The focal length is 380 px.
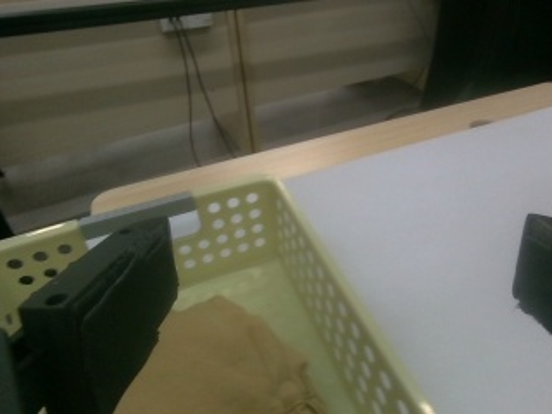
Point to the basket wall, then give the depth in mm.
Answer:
[313, 250], 238 mm

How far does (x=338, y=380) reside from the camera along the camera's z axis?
0.246 meters

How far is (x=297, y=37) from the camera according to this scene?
1.454 meters

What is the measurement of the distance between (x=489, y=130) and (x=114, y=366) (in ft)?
1.771

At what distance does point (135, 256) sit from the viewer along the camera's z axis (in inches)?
3.09

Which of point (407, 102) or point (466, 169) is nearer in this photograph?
point (466, 169)

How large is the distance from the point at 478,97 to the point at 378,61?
473mm

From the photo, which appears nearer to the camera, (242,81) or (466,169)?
(466,169)

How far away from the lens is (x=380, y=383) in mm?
185

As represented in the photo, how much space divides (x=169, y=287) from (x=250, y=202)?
21.0 centimetres

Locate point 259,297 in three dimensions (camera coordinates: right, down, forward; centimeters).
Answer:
(-1.3, 7.3, 30.6)

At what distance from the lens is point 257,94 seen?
1.531m

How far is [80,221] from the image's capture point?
0.882ft

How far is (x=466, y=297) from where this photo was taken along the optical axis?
29.0cm

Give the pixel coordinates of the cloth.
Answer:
(226, 354)

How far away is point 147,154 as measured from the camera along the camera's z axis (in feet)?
4.967

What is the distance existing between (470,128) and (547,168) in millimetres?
144

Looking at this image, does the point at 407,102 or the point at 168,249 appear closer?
the point at 168,249

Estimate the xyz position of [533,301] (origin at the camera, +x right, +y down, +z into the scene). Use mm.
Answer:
(59, 21, 80)
